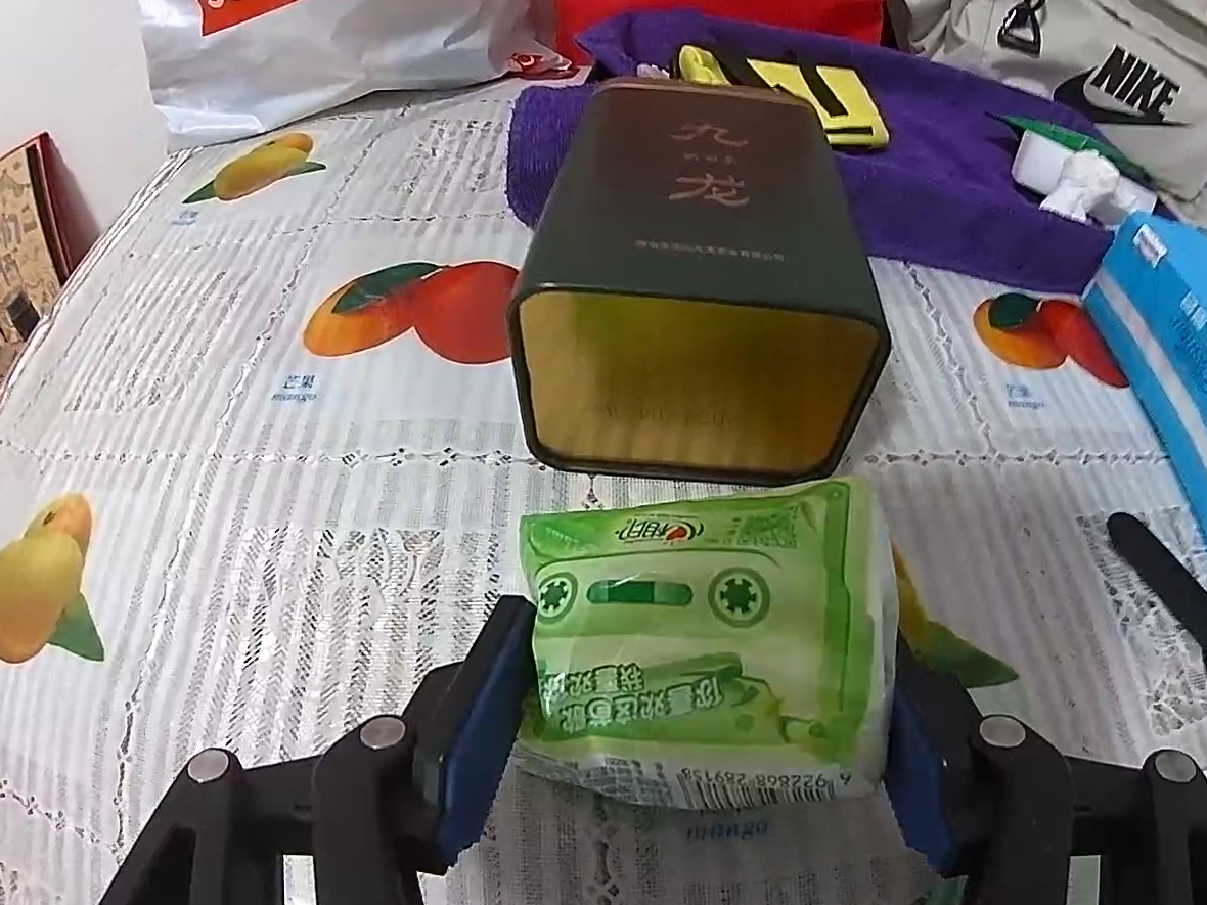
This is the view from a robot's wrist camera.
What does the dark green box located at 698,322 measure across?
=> Somewhere near 7.3cm.
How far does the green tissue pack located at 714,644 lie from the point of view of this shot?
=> The camera is 9.2cm from the green tissue pack located at 714,644.
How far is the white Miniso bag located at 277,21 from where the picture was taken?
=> Maybe 21.6cm.
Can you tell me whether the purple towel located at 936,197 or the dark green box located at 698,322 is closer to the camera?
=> The closer one is the dark green box.
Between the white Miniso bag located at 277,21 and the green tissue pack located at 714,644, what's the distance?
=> Around 35.6cm.
